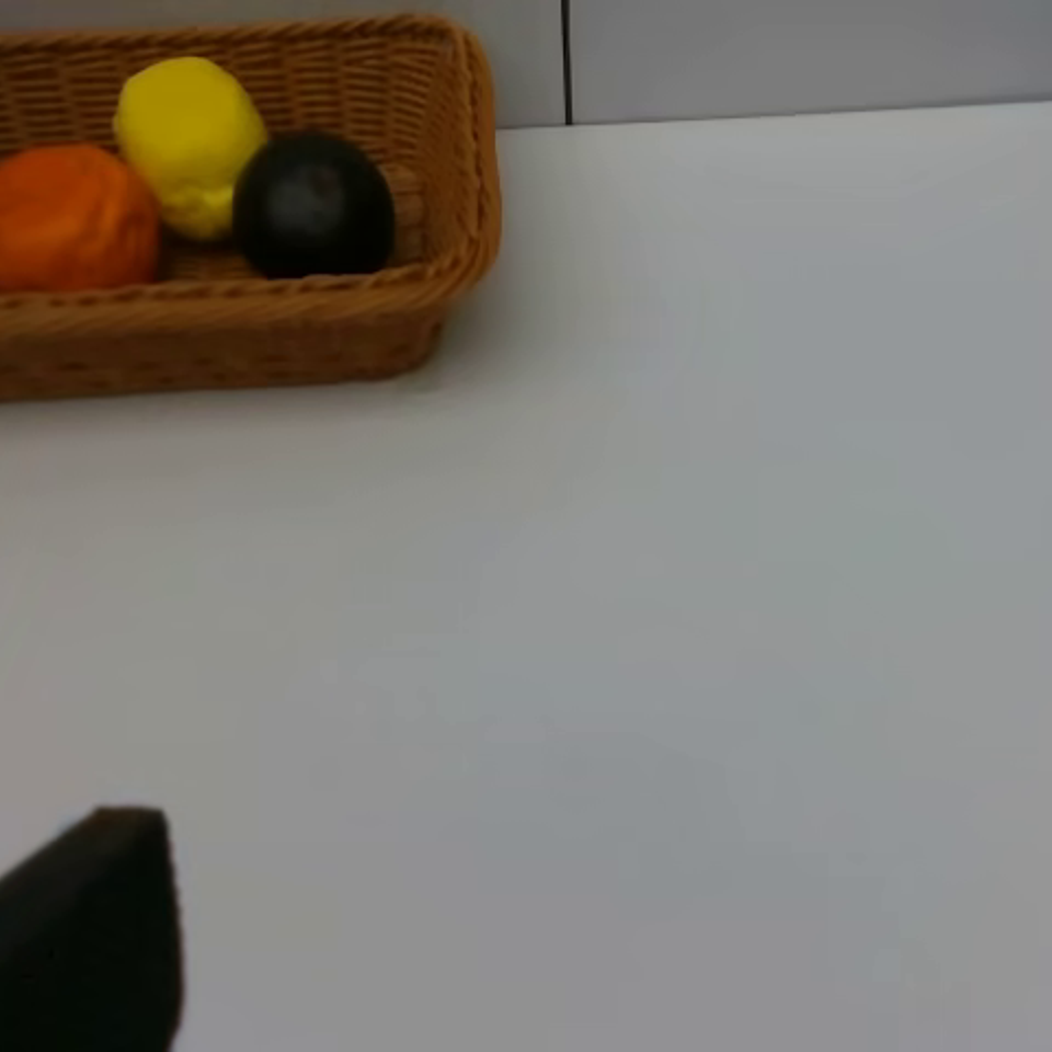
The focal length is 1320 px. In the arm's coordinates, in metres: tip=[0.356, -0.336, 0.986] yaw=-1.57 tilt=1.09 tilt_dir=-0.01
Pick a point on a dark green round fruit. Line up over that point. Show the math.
Dark green round fruit: at (314, 202)
Going straight down, the gripper lands: below the image
Error right in the image ≈ -0.114 m
Error up in the image ≈ 0.373 m
Image right, in the arm's axes = (cos(yaw), sin(yaw)) = (cos(-1.57), sin(-1.57)) = (0.001, -1.000)
Image up, in the arm's axes = (-sin(yaw), cos(yaw)) = (1.000, 0.001)
Move = error right × image right + error up × image up = -0.114 × (0.001, -1.000) + 0.373 × (1.000, 0.001) = (0.373, 0.114) m
Target = tip + move = (0.356, -0.336) + (0.373, 0.114) = (0.729, -0.222) m
Length of the move = √(0.373² + 0.114²) = 0.390 m
Already lined up (within 0.02 m)? 0.390 ≥ 0.02, so no
